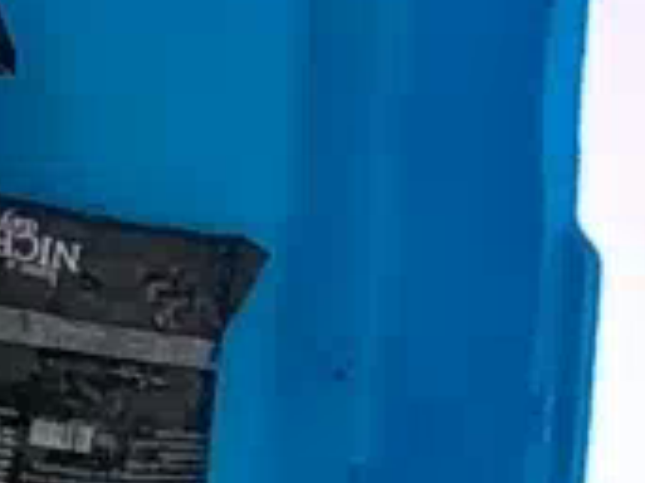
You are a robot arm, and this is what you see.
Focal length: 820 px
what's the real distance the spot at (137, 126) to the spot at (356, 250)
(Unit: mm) ~80 millimeters
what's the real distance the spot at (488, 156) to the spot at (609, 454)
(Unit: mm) ~160 millimeters
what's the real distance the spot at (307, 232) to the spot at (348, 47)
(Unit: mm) ~63 millimeters
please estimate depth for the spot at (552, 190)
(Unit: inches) ~9.1 inches
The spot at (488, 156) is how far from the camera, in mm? ~246 millimeters
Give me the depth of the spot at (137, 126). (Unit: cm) ~25.1 centimeters
